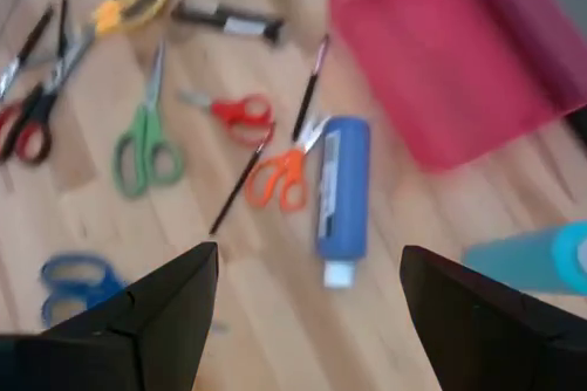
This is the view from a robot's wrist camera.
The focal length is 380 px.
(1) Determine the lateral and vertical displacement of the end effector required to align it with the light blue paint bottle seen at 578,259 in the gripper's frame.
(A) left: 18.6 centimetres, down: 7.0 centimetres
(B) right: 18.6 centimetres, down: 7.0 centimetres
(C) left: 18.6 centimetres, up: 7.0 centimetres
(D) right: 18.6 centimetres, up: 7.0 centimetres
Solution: (B) right: 18.6 centimetres, down: 7.0 centimetres
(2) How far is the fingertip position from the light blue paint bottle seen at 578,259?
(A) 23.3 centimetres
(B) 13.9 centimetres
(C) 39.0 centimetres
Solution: (A) 23.3 centimetres
